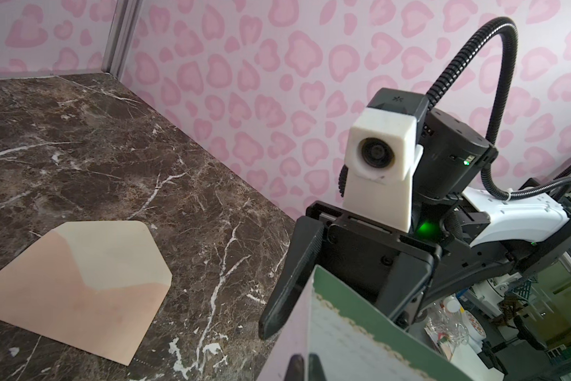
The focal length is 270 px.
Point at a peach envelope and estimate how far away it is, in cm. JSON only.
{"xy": [74, 283], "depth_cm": 32.7}
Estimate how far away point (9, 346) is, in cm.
26.1
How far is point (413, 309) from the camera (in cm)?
18.9
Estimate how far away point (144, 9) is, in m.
0.630
